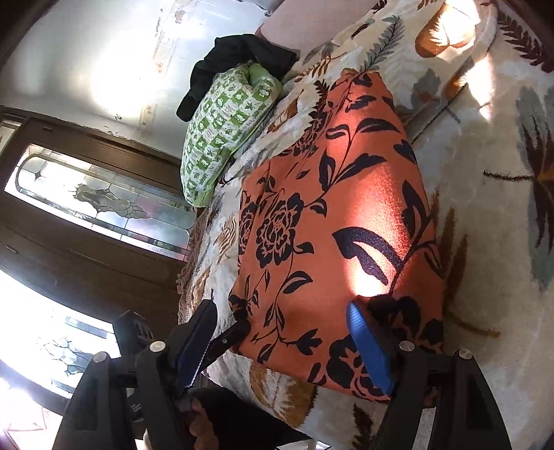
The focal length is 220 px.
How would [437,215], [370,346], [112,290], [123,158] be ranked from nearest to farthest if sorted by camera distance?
1. [370,346]
2. [437,215]
3. [112,290]
4. [123,158]

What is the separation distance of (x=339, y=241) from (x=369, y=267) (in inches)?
1.18

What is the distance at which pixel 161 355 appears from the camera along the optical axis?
0.064 metres

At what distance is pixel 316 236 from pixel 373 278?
6.0 cm

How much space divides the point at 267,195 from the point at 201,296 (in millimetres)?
373

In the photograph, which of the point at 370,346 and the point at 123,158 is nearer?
the point at 370,346

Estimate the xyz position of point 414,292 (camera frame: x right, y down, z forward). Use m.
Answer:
(0.070, 0.033, 0.092)

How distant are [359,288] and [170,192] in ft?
4.234

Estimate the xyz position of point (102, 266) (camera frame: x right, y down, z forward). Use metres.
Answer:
(-0.878, 0.186, 0.838)

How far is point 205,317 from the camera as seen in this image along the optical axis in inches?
3.64

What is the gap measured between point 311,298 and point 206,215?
71.0 centimetres

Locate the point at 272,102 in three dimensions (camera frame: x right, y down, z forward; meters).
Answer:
(-0.013, -0.327, 0.520)

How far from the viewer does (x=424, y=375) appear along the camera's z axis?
0.048m

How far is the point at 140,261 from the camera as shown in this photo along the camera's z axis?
0.970m

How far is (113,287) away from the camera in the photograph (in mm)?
840

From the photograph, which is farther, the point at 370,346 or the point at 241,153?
the point at 241,153

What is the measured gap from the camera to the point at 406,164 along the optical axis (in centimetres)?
11.5

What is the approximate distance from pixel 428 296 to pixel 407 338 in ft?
0.080

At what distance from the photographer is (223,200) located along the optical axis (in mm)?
672

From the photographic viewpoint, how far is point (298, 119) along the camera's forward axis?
0.403 metres

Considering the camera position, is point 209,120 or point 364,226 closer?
point 364,226

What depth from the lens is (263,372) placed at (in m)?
0.228

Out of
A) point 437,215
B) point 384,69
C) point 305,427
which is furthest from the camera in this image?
point 384,69
